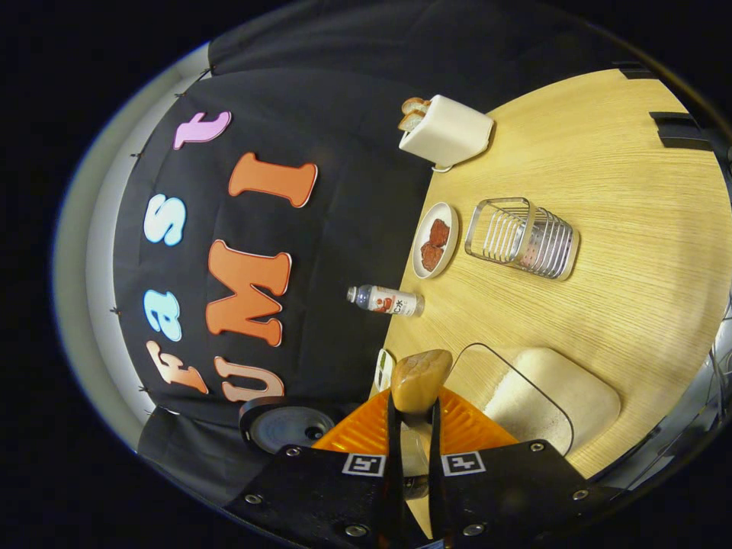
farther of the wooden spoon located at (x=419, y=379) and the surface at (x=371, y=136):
The surface at (x=371, y=136).
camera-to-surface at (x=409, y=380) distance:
10.0 cm.
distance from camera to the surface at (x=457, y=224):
49.8 cm.
